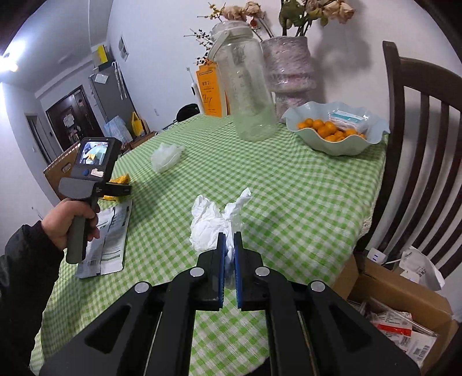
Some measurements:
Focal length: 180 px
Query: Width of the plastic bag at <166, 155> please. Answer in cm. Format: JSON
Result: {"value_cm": 8.3}
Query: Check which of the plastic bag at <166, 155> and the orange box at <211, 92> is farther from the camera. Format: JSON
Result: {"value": "orange box"}
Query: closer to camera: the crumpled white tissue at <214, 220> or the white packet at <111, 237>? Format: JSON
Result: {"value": "crumpled white tissue"}
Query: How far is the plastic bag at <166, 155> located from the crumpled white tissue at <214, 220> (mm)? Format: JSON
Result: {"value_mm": 295}
